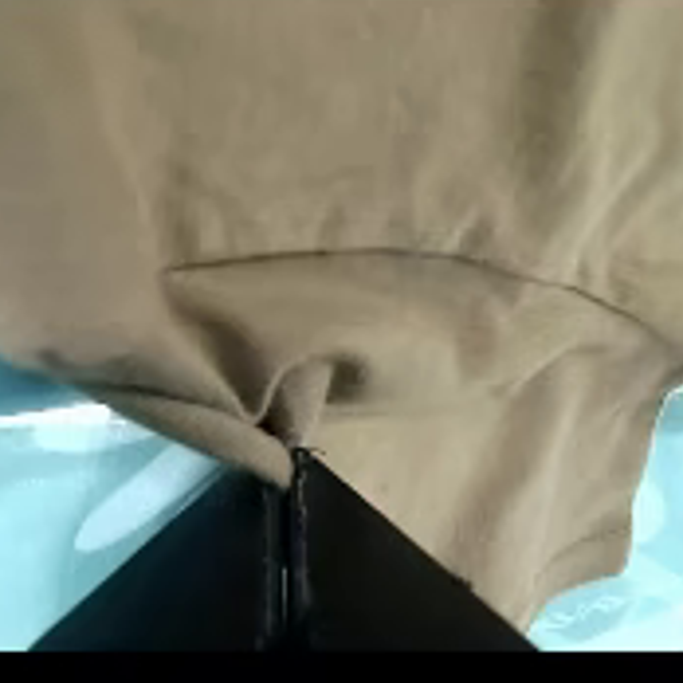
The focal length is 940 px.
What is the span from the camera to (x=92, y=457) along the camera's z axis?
16.4 centimetres

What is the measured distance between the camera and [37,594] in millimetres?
173

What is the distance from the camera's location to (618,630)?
1.261 ft

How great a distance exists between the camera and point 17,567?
16.7 cm

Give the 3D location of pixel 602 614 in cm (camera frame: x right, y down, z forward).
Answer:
(9.9, 10.4, 36.5)

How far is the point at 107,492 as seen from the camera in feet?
0.56

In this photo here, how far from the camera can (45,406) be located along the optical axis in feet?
0.50

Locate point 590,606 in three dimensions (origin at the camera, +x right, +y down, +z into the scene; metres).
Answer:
(0.092, 0.098, 0.353)

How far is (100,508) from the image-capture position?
17.1 cm

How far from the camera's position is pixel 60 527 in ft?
0.55

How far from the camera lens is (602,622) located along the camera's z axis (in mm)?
370

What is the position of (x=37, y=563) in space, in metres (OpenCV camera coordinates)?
(-0.055, 0.040, 0.169)
